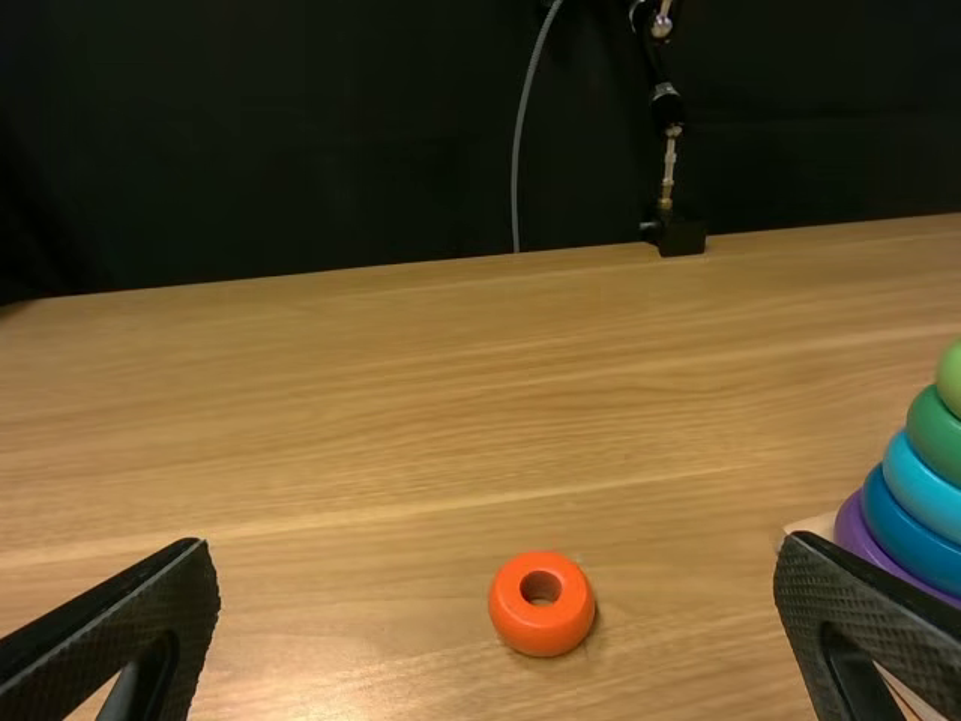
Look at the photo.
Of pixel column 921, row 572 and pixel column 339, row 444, pixel column 339, row 444 is lower.
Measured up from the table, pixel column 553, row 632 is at 1.8 cm.
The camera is 22.3 cm above the table.
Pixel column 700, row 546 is 0.0 cm above the table.
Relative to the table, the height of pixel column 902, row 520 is 6.0 cm.
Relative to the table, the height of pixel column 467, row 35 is 20.3 cm.
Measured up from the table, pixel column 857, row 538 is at 3.9 cm.
